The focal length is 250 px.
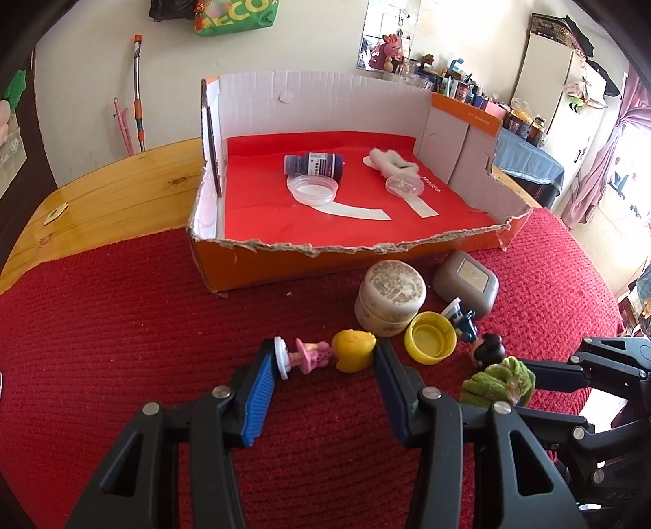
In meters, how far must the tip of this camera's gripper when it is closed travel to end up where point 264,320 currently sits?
0.038

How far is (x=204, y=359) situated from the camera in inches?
4.69

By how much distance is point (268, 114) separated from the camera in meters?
0.236

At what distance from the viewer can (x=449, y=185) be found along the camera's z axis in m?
0.277

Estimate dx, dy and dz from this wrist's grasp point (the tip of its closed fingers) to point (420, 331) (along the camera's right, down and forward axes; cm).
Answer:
(5.6, -0.5, 0.8)

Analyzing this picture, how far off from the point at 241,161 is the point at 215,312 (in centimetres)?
20.0

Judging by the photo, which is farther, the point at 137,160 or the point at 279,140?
the point at 137,160

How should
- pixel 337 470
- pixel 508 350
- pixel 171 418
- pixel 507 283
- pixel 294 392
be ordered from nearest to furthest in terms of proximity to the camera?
pixel 171 418
pixel 337 470
pixel 294 392
pixel 508 350
pixel 507 283

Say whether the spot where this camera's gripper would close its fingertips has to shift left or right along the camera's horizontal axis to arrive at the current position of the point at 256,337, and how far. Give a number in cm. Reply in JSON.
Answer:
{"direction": "left", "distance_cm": 3.8}

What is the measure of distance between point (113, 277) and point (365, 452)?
20.8 centimetres

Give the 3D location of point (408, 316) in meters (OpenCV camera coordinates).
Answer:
(0.042, 0.018, 0.122)

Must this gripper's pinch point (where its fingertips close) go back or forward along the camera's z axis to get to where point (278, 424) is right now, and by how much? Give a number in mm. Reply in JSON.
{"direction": "back", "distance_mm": 26}

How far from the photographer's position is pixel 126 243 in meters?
0.165

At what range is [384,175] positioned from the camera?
9.94 inches

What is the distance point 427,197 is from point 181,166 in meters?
0.307

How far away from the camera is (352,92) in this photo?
0.788 feet

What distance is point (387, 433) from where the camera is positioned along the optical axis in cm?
10.6

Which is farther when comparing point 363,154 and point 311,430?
point 363,154

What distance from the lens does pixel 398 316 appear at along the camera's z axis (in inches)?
4.76

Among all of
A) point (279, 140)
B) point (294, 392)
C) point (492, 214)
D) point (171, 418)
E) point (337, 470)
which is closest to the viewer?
point (171, 418)

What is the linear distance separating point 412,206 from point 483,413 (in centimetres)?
20.3

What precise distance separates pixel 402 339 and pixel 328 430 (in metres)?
0.067

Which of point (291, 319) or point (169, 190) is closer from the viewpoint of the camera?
point (291, 319)

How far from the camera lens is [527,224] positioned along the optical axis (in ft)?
0.874

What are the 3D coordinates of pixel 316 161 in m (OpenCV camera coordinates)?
(-0.010, -0.117, 0.222)

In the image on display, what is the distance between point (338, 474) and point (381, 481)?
2.2 cm

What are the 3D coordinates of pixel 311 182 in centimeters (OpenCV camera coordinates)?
(-1.5, -9.6, 22.7)
